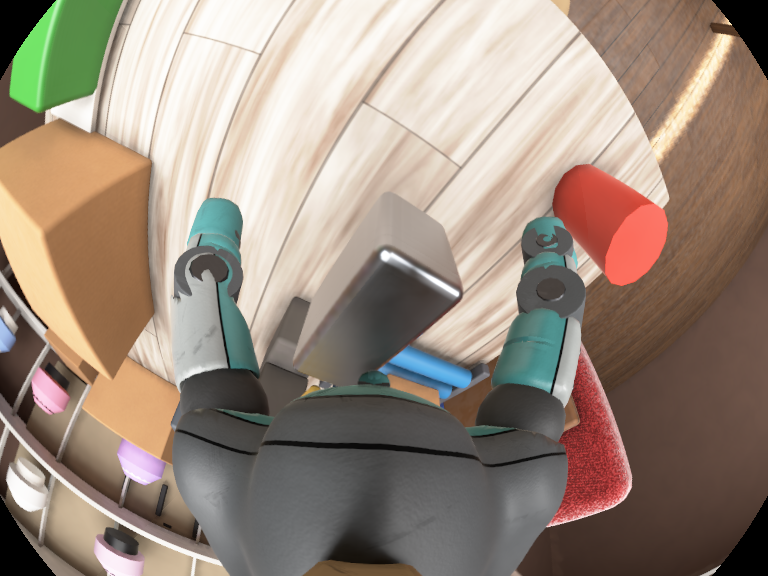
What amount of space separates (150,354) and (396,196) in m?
1.00

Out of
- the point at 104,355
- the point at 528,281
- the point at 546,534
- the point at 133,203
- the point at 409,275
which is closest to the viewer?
the point at 528,281

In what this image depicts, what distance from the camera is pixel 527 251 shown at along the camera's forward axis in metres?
0.09

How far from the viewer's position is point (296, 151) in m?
0.28

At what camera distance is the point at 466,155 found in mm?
274

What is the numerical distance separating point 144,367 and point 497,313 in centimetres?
125.6

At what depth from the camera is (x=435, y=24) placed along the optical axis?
6.85 inches

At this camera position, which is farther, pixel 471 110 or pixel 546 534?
pixel 546 534

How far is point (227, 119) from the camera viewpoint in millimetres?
242

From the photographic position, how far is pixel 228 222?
85 mm

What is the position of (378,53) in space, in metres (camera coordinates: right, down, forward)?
(-0.006, -0.249, 0.201)

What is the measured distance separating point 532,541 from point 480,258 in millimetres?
367

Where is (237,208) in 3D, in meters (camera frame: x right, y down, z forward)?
(-0.061, -0.033, 0.094)

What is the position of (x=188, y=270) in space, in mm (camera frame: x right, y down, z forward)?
(-57, -5, 62)

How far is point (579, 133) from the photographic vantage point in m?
0.23

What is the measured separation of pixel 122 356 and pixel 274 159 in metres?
0.54

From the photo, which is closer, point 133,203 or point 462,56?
point 462,56

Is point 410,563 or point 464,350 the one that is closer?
point 410,563

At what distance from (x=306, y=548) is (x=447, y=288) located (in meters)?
0.13

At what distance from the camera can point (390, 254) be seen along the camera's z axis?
0.412 ft

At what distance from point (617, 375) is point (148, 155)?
3.82 metres

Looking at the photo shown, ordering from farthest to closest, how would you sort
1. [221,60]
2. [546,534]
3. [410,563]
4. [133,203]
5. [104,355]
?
[546,534], [104,355], [133,203], [221,60], [410,563]

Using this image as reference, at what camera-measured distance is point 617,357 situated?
1.84 meters
